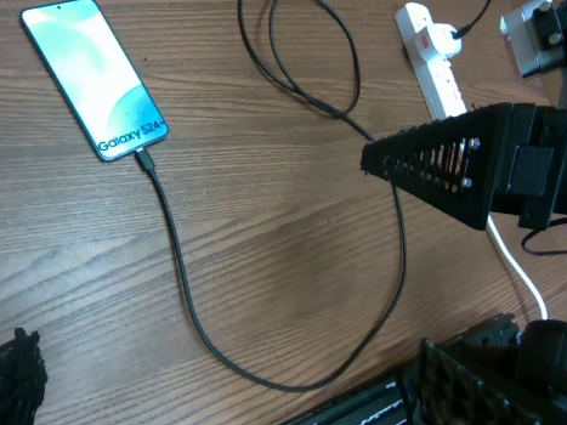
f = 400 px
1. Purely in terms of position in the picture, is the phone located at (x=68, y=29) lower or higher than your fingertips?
higher
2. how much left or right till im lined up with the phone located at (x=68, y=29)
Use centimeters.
15.5 centimeters to the left
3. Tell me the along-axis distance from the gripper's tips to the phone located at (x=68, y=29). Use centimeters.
34.0 centimeters
